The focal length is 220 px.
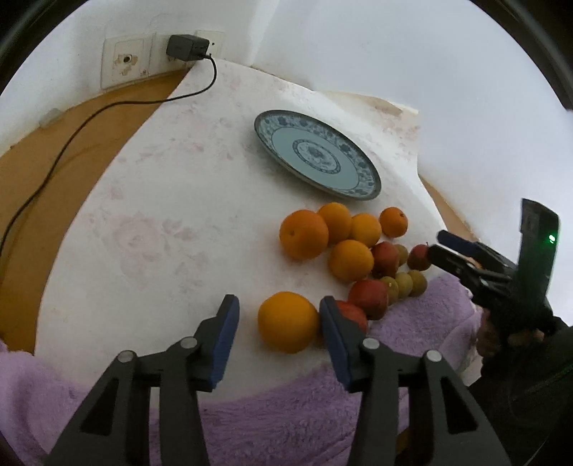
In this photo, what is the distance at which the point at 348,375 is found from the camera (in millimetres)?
64

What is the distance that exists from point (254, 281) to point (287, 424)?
0.09 meters

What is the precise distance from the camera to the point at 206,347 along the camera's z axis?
0.241 feet

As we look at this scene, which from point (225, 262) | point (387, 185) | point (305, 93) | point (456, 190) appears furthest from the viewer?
point (456, 190)

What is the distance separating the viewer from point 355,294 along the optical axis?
5.63 inches

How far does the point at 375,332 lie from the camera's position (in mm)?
147

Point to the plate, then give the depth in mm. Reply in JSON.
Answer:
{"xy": [266, 123], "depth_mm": 244}

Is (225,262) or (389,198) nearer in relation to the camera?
(225,262)

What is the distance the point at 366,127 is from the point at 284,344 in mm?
518

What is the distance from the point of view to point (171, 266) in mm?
123

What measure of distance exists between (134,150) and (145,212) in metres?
0.08

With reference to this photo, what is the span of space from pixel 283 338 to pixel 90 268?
0.12 metres

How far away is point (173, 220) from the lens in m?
0.14

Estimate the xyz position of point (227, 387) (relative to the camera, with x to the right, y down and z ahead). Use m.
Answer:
(-0.028, 0.077, 0.099)

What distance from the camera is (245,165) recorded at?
7.83 inches

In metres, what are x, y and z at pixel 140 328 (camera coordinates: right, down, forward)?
(-0.076, 0.045, 0.097)

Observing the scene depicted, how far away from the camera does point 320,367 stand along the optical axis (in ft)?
0.41

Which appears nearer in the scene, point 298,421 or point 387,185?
point 298,421
